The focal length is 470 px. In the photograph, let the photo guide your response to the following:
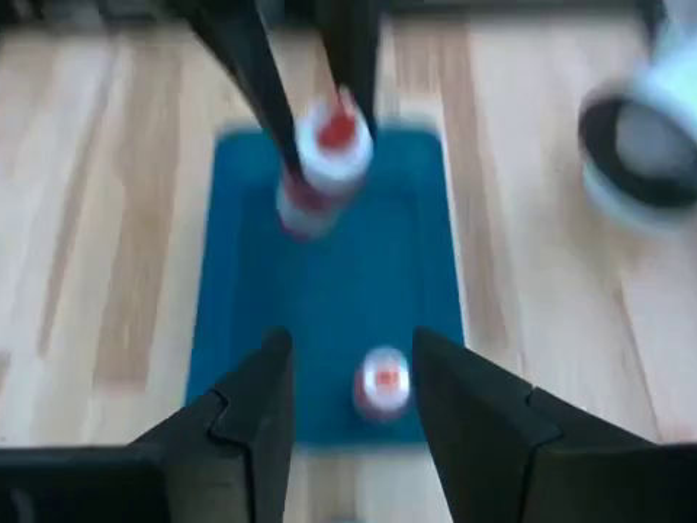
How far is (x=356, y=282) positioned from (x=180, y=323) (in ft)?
0.504

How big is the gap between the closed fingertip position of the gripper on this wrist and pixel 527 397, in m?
0.045

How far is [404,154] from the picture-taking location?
0.421 metres

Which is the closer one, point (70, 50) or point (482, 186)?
point (482, 186)

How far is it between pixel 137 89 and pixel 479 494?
531 mm

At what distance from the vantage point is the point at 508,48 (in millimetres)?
525

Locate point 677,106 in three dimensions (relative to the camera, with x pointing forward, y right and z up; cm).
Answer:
(30.6, 20.3, 9.6)

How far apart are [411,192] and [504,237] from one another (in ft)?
0.302

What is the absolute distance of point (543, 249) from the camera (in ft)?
1.401

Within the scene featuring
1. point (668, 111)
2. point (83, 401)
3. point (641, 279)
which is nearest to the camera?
point (668, 111)

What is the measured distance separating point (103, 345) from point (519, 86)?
0.475 m

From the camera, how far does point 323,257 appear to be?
415 mm

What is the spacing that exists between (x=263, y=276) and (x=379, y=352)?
0.118m

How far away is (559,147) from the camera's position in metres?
0.472

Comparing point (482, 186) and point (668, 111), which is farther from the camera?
point (482, 186)

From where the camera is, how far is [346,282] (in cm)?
40.7

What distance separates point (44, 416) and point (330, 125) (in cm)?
34.6

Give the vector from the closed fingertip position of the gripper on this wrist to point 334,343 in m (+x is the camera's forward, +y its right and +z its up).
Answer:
(0.275, -0.013, -0.048)

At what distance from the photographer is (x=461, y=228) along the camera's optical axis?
1.419ft

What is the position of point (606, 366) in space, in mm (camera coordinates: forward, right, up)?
(386, 203, -83)

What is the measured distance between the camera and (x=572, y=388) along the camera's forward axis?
37.9 centimetres

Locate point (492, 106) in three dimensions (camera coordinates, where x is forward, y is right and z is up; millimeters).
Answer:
(491, 146, 158)

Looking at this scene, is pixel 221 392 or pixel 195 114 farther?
pixel 195 114

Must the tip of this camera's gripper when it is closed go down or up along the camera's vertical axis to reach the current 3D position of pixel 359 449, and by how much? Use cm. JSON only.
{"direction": "down", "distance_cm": 12.2}

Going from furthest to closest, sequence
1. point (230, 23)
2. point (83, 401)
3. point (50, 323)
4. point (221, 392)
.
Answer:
point (50, 323) → point (83, 401) → point (230, 23) → point (221, 392)

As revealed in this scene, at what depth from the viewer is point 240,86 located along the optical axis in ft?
0.553

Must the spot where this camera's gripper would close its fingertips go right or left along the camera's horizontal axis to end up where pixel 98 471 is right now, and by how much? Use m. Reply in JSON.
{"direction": "left", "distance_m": 0.020}
